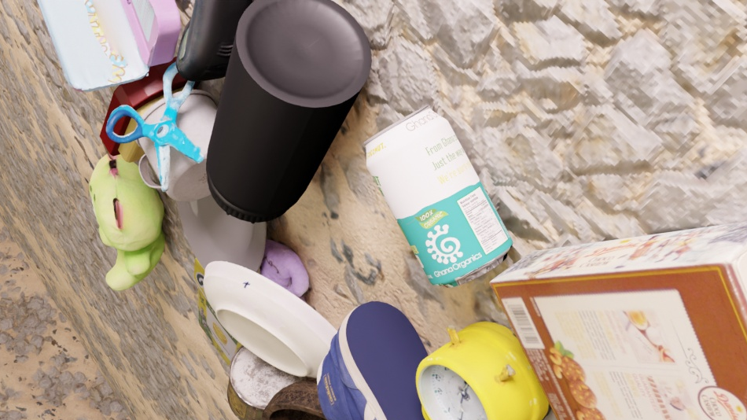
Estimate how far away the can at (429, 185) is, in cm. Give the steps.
Edges: (395, 122), (480, 276)
Physical size ≈ 10.6 cm
Size in the image = √((480 - 395)² + (276 - 122)²) = 176 px
Focal length ≈ 720 px
Distance from the camera = focal length × physical size / size in the image = 720 × 10.6 / 176 = 43.4 cm
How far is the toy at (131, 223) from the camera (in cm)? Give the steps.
Edges: (105, 155), (130, 288)
Physical size ≈ 18.7 cm
Size in the image = √((130 - 105)² + (288 - 155)²) = 135 px
Distance from the camera = focal length × physical size / size in the image = 720 × 18.7 / 135 = 99.7 cm
